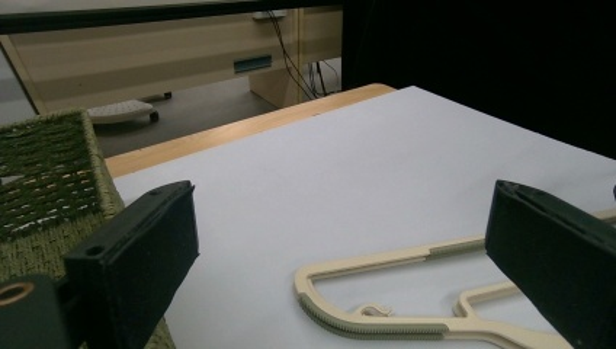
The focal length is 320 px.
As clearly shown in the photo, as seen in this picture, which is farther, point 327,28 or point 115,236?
point 327,28

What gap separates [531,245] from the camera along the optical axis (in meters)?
0.077

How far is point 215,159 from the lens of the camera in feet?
1.514

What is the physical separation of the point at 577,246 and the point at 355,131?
47.9 centimetres

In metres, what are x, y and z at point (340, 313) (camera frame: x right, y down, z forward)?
(0.027, 0.116, 0.264)

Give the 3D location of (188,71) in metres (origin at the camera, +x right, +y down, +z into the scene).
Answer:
(-0.550, -0.469, 1.436)

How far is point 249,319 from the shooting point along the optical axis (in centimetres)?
26.4

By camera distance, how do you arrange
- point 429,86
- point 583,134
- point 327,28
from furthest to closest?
1. point 327,28
2. point 429,86
3. point 583,134

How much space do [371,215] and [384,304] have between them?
0.113m

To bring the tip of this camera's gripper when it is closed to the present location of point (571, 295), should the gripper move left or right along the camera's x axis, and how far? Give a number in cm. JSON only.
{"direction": "right", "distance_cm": 4.7}

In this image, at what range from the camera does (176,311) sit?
0.267 m

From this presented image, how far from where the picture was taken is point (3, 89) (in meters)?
1.058

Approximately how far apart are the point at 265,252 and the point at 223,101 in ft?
6.403

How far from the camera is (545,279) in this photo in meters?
0.073

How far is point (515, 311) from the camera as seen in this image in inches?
10.80

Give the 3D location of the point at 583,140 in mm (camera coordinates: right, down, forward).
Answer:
(761, -95, 866)

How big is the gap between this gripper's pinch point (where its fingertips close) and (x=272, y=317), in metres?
0.194

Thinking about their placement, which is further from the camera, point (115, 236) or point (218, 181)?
point (218, 181)

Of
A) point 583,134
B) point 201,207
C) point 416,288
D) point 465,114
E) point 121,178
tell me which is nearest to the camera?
point 416,288

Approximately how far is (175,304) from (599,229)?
290mm

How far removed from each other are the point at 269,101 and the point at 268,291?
1.932 metres

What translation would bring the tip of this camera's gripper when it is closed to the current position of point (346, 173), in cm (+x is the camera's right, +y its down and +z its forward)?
(4.3, -0.9, 32.4)

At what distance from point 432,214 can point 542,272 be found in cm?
31.4

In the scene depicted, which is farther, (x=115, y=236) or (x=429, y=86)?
(x=429, y=86)

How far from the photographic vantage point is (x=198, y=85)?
1494 millimetres

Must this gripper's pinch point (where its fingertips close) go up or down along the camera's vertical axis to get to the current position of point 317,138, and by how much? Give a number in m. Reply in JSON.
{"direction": "up", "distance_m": 0.066}

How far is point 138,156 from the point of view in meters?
0.494
